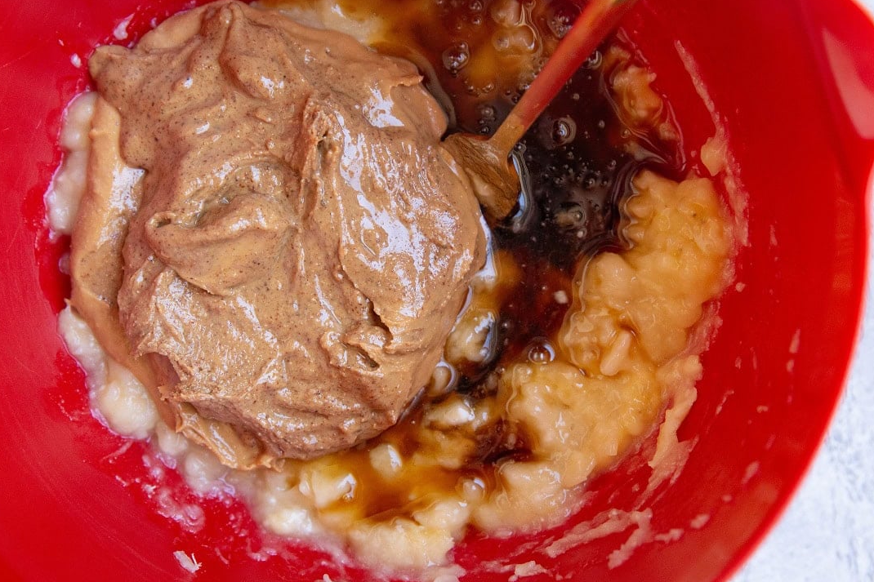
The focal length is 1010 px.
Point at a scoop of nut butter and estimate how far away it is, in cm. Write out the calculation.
Position in the image: (271, 232)
Opposite edges: (205, 9), (334, 447)
Size in pixels = √((334 − 205)² + (447 − 9)²) = 457 px
Actual size ≈ 10.0 cm
Distance from the camera = focal length × actual size ÷ size in pixels = 1010 × 10.0 ÷ 457 = 22.1 cm
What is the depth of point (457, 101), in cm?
25.0
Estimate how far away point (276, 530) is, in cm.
24.6
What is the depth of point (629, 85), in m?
0.249
